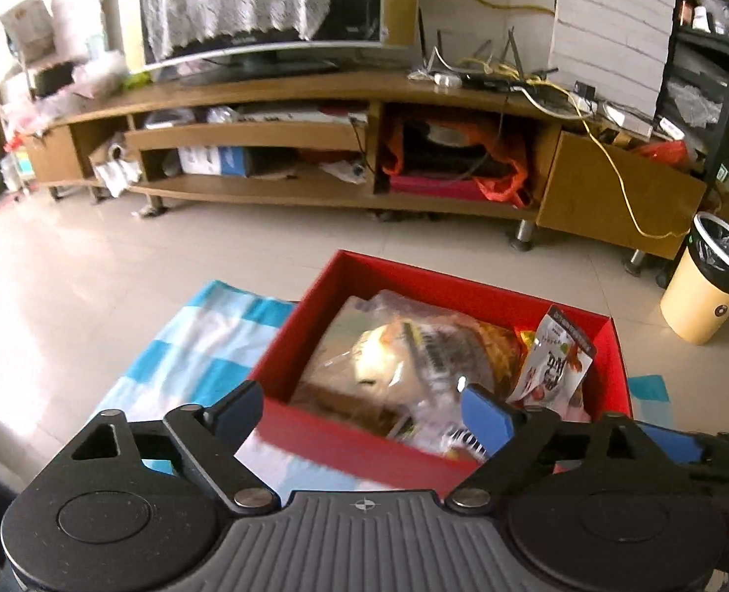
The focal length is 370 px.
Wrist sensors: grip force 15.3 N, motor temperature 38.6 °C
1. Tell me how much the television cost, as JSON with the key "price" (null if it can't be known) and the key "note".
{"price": null, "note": "The photo doesn't show what the television cost, so I can't tell."}
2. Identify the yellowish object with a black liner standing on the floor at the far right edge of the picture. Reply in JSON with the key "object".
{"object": "trash bin"}
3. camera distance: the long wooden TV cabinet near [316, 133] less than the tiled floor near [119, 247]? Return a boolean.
True
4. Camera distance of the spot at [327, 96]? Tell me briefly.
About 71 cm from the camera.
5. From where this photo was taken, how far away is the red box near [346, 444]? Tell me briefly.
Roughly 22 cm.
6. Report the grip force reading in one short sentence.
The grip force is 15.3 N.
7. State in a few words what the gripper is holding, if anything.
Nothing; the gripper is empty.
